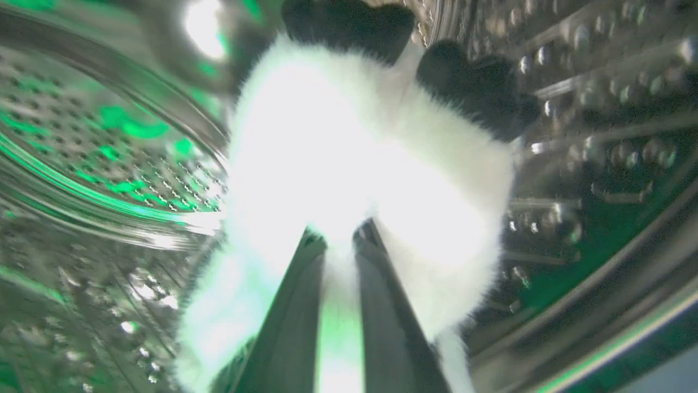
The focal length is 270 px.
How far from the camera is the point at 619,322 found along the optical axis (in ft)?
0.284

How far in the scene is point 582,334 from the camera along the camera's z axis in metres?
0.095

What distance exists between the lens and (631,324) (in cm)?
8.3

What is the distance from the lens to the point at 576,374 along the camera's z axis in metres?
0.089
